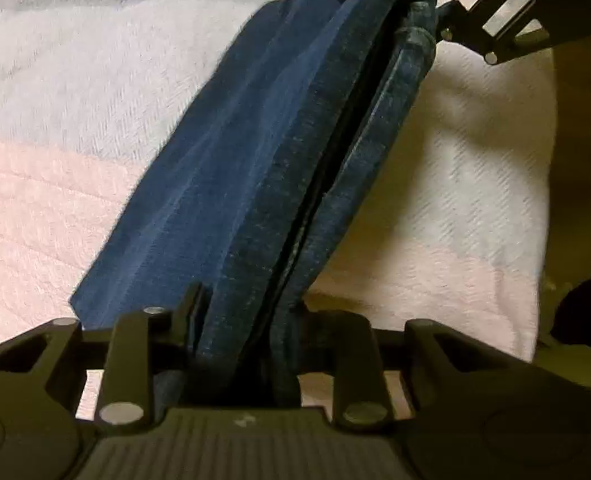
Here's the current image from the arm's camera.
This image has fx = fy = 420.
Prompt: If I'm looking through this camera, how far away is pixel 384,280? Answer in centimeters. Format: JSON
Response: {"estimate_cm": 29.5}

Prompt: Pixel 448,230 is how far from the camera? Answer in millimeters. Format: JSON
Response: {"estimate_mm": 300}

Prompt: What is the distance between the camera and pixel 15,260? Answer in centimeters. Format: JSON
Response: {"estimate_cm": 32.1}

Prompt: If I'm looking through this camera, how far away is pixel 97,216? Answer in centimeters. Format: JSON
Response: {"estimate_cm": 32.4}

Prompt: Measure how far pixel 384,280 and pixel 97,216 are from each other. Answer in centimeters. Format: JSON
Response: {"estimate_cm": 23.9}

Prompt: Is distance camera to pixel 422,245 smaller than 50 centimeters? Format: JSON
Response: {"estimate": true}

